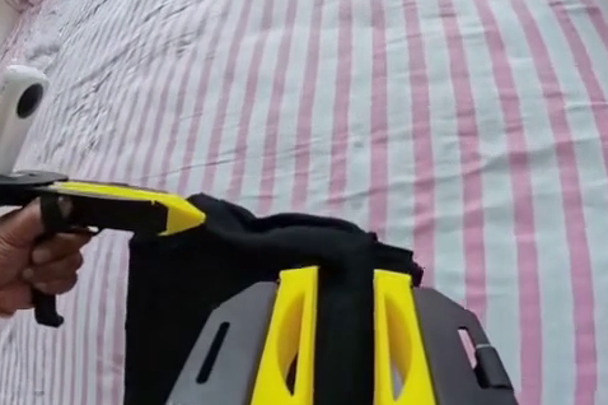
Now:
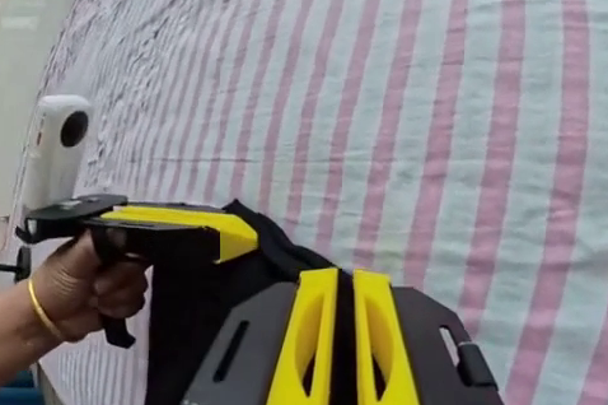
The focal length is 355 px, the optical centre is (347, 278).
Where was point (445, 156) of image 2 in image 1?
[384, 127]
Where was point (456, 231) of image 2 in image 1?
[400, 169]
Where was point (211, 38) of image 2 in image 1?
[168, 80]
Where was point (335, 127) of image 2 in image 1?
[297, 126]
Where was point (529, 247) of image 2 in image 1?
[451, 167]
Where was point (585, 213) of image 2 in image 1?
[481, 140]
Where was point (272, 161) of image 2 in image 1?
[244, 158]
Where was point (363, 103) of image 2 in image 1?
[317, 107]
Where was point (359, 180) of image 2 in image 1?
[324, 154]
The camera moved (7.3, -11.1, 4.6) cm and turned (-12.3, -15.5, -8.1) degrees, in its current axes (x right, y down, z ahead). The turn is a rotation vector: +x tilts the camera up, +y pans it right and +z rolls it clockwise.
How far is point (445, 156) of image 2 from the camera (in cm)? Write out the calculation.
Same point in image 1: (384, 127)
Lens distortion: too large to triangulate
Estimated depth ≈ 20.2 cm
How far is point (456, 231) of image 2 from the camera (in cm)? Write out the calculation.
Same point in image 1: (400, 169)
Lens distortion: small
Without the rotation = (400, 169) rotated by (12.3, 15.5, 8.1) degrees = (541, 81)
Shift in y = 81 - 231 = -150 px
Pixels from centre = 81 - 278 = -197 px
Depth = (focal length * move down - pixels from centre * move ahead) / shift = (355 * (-11.1) - (-197) * 4.6) / (-150) = (-3940.5 - (-906.2)) / (-150) = -3034.3 / (-150) = 20.2 cm
